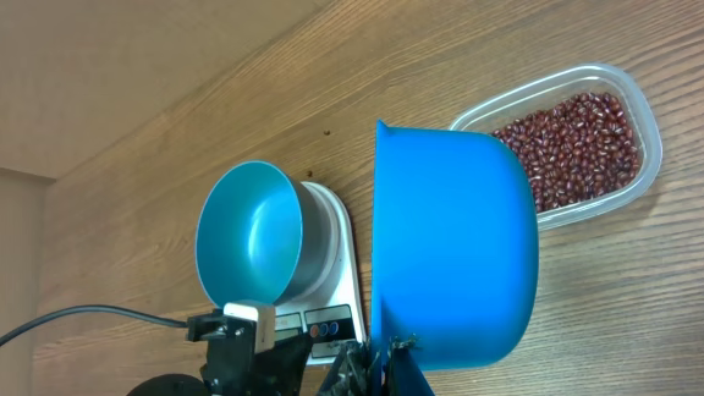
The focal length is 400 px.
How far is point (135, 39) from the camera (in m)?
0.57
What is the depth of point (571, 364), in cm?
34.1
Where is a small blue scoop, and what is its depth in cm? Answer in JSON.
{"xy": [455, 227], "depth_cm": 9.0}
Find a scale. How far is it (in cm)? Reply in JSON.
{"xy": [322, 313], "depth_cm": 45.7}
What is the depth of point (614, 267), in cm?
33.6
